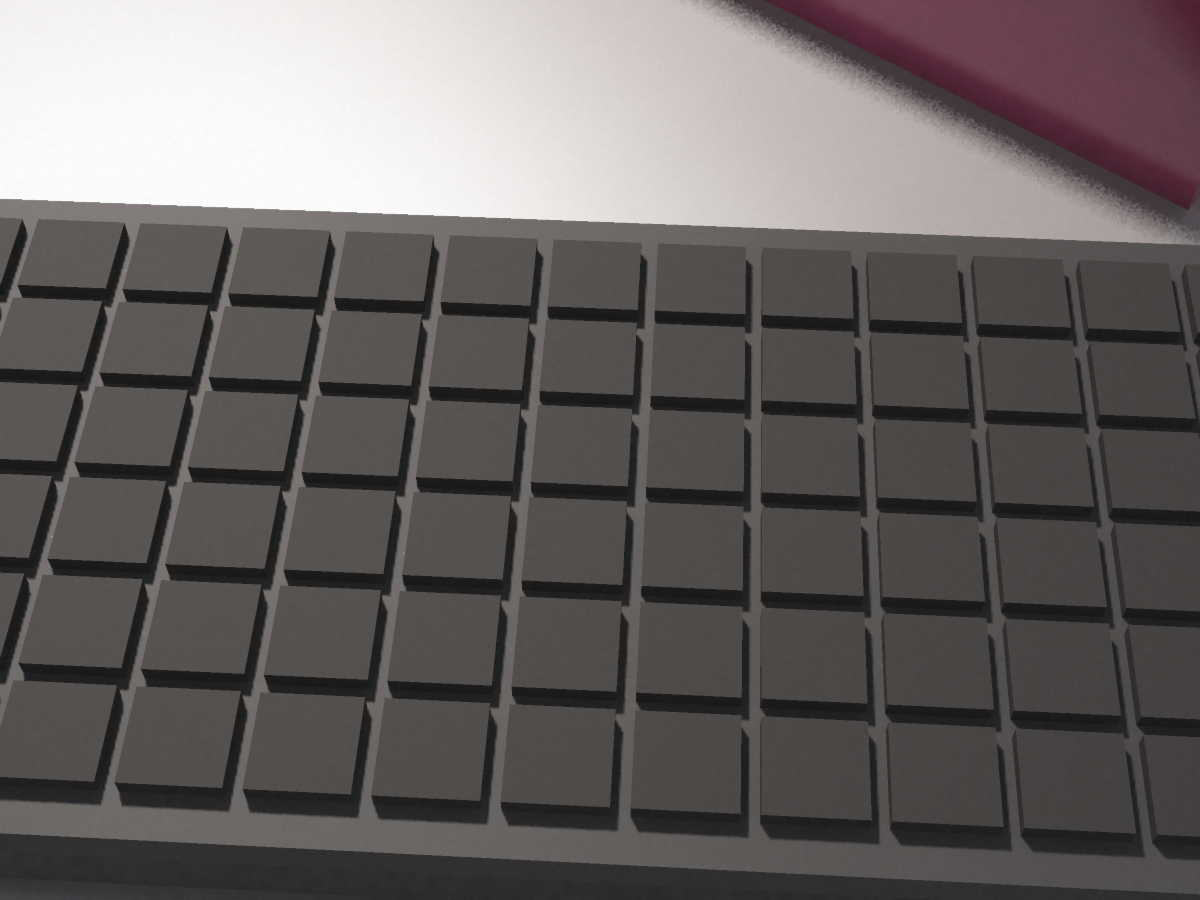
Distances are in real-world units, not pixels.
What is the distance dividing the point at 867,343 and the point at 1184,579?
68mm

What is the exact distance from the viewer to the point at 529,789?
0.26 m

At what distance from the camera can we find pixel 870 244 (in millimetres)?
331

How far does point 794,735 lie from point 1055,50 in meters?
0.16

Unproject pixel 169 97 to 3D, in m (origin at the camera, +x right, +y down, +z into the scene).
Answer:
(-0.090, -0.073, 0.374)

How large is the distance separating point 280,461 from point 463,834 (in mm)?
73

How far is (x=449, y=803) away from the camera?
0.26m

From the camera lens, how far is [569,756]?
0.27 m

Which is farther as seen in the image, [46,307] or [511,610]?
[46,307]

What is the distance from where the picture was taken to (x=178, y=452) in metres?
0.30

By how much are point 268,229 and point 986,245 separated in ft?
0.43

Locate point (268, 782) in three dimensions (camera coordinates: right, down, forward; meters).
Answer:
(-0.049, 0.049, 0.264)

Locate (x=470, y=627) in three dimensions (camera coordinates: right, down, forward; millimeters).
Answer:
(-20, 28, 280)

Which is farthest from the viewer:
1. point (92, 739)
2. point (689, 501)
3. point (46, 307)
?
point (46, 307)

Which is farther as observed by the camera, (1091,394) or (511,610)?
(1091,394)

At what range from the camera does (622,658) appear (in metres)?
0.28

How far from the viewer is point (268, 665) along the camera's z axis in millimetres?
276

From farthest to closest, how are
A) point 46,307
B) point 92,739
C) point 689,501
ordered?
point 46,307 → point 689,501 → point 92,739

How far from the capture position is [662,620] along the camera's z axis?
0.920 feet

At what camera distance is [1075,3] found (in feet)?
1.11

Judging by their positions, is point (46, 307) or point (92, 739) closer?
point (92, 739)

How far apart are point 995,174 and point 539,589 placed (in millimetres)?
139

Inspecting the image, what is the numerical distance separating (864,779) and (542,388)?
0.09 meters
